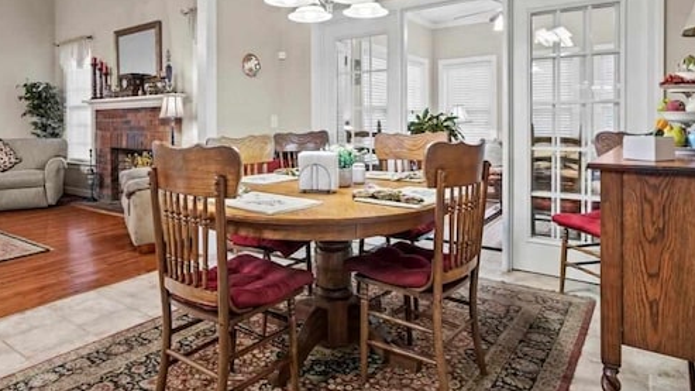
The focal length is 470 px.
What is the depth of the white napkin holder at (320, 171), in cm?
217.2
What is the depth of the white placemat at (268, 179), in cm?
260.1
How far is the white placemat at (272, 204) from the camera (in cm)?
188.1
